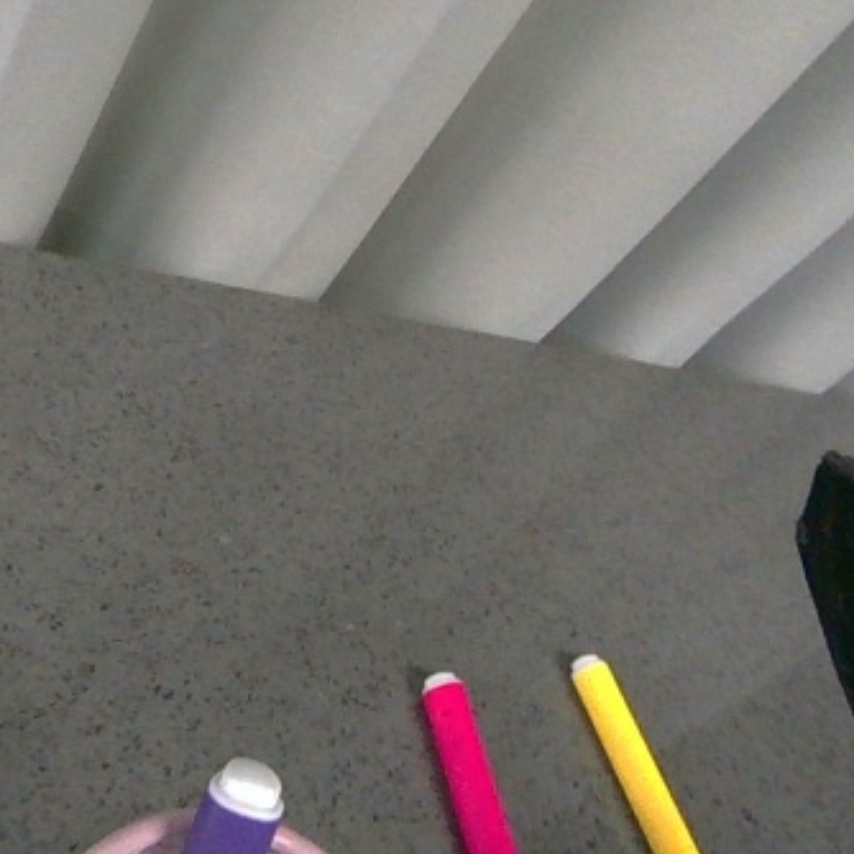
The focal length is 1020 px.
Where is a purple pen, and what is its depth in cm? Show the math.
Location: (233, 827)
Edges: (197, 812), (270, 841)
Size in pixels = √((270 − 197)² + (841 − 812)²) = 79 px
Physical size ≈ 1.5 cm
Depth = focal length × physical size ÷ size in pixels = 1020 × 1.5 ÷ 79 = 19.4 cm
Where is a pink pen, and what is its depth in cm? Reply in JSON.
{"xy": [484, 829], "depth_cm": 34.5}
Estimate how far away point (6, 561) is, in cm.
34.2
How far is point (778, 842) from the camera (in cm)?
42.8
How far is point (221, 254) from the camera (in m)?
0.505
